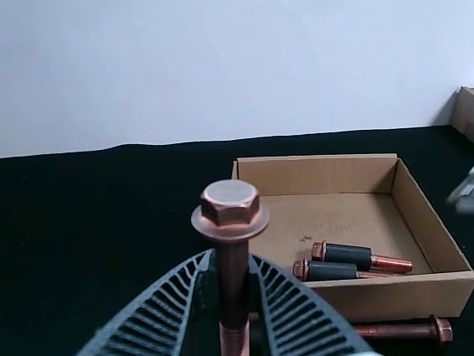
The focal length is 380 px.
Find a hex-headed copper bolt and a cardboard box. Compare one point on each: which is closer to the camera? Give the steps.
Hex-headed copper bolt: pixel (327, 252), depth ≈ 31.5 cm
Cardboard box: pixel (319, 196), depth ≈ 40.5 cm
Compare the depths: 31.5 < 40.5
Closer to the camera: hex-headed copper bolt
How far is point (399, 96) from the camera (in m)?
0.506
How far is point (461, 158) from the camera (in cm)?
44.1
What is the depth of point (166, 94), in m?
0.508
